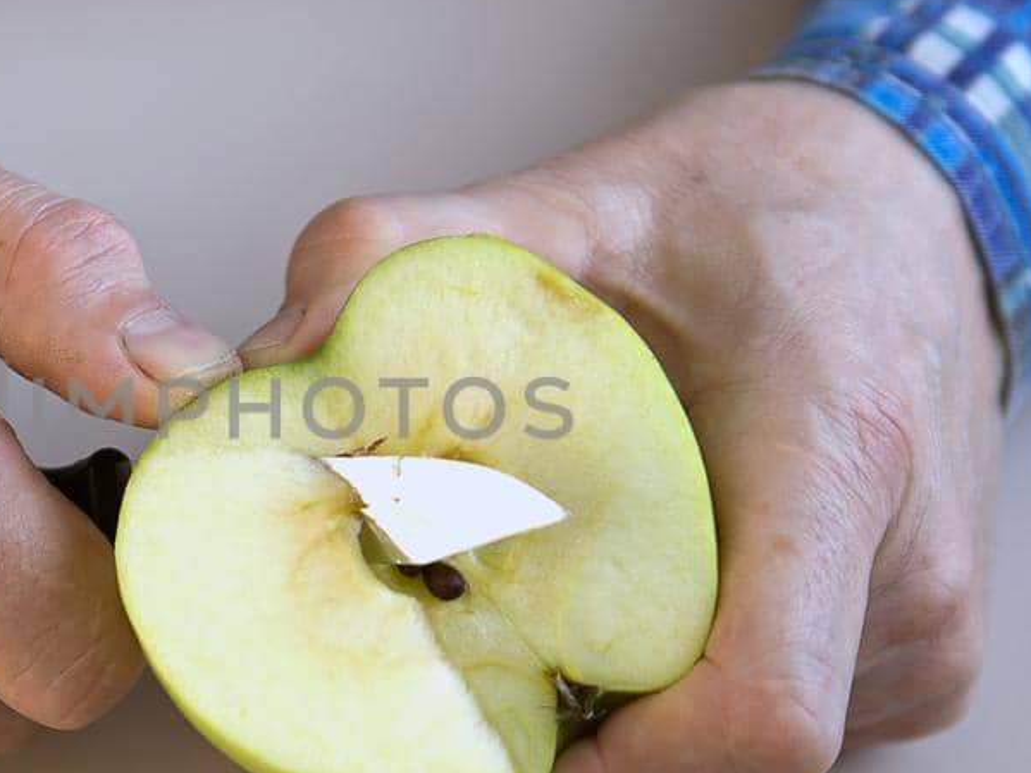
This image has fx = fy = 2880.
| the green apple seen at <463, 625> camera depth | 36.1 cm |
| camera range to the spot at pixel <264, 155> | 46.9 cm |
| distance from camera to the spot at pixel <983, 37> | 43.7 cm |
